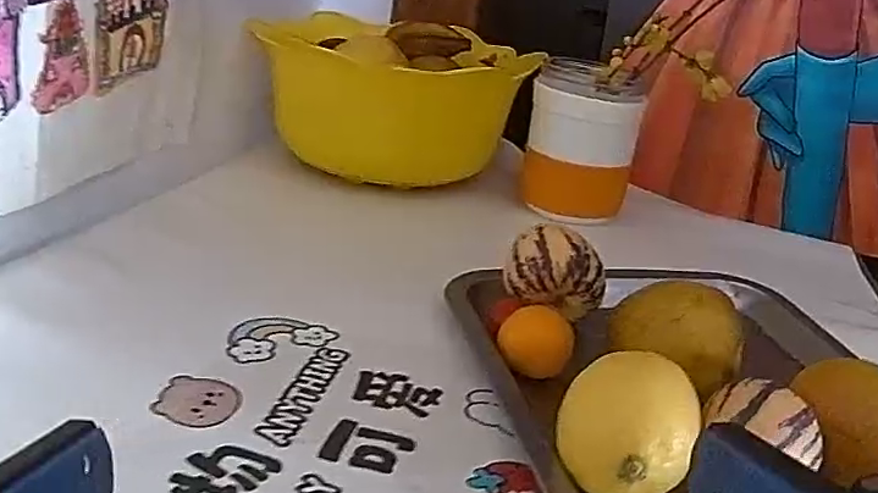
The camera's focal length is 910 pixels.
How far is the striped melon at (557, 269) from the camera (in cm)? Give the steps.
Actual size ≈ 5.2 cm
Endpoints: (508, 251), (604, 287)
Size in pixels = √((604 - 508)² + (287 - 251)²) = 103 px
Distance from the camera = focal length · actual size / size in pixels = 910 · 5.2 / 103 = 45.9 cm
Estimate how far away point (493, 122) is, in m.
0.643
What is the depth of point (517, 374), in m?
0.410
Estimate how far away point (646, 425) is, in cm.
30.0
